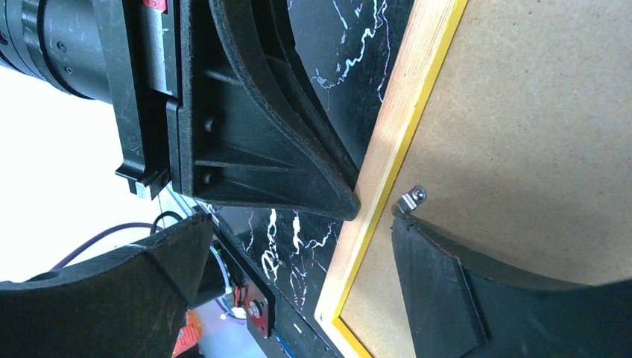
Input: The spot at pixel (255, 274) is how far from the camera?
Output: I'd say 35.2 centimeters.
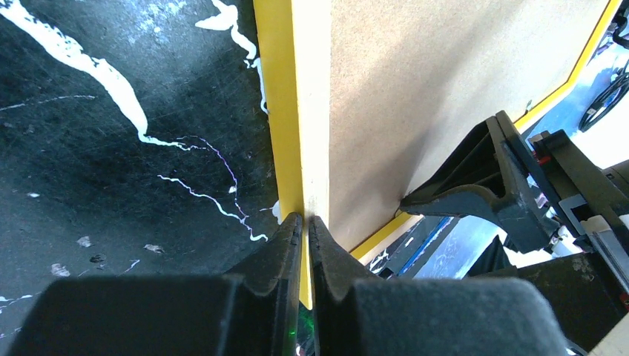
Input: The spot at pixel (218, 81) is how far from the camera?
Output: I'd say 10.4 centimeters.
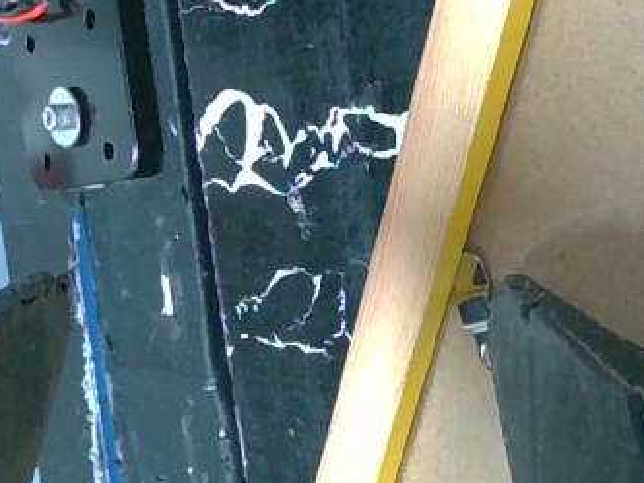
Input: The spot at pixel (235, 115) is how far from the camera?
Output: I'd say 21.6 centimeters.
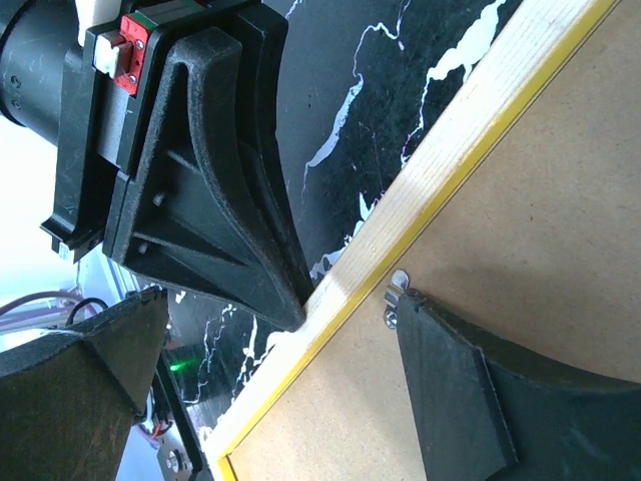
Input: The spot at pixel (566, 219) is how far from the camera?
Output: I'd say 11.2 centimeters.
